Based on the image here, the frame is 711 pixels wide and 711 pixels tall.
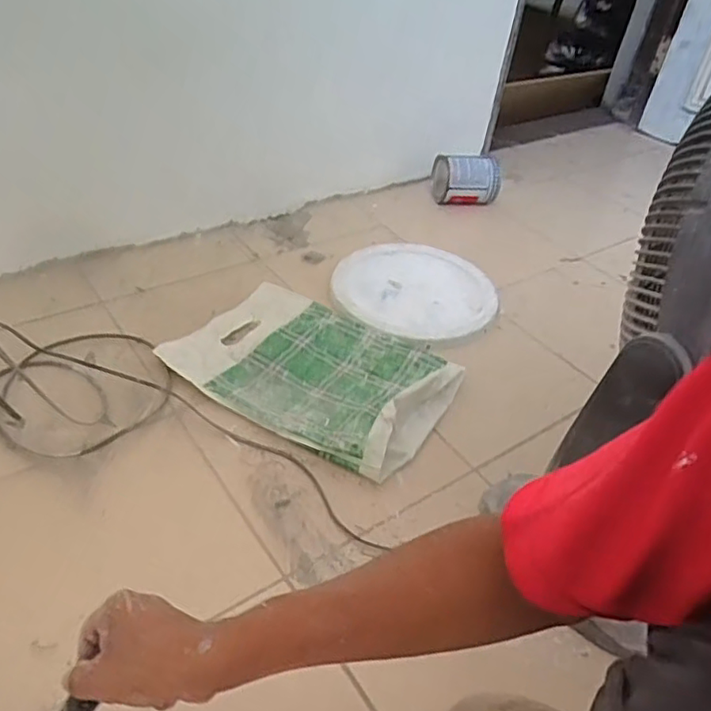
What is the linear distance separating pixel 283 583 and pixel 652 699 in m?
0.54

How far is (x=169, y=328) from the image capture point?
107.2 cm

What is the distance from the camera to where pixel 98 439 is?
838mm

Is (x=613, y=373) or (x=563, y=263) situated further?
(x=563, y=263)

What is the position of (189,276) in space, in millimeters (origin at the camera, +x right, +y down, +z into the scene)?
(-309, -147, 1179)

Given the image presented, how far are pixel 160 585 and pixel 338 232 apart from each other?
0.90m

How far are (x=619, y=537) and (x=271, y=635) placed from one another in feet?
0.81

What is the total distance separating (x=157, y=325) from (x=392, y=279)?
43.3 cm

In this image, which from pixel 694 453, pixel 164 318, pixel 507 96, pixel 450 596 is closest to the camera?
pixel 694 453

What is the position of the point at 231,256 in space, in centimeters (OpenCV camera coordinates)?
(-24.6, -19.7, 125.7)

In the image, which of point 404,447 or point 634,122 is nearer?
point 404,447

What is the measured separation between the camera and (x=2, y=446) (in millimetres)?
814

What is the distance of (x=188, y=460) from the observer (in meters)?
0.82

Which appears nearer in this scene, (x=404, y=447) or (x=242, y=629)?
(x=242, y=629)

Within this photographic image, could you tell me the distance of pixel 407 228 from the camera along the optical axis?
1.45 meters

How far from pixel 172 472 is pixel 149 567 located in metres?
0.12

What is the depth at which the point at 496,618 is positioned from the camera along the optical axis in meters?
0.41

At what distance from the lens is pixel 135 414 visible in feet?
2.89

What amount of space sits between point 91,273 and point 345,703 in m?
0.89

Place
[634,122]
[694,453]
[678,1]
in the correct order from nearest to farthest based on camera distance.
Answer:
[694,453]
[678,1]
[634,122]

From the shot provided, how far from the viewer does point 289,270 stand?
1.26 metres

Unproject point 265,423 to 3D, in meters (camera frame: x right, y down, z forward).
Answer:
(-0.126, 0.095, 0.888)

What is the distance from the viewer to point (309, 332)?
1.05 meters
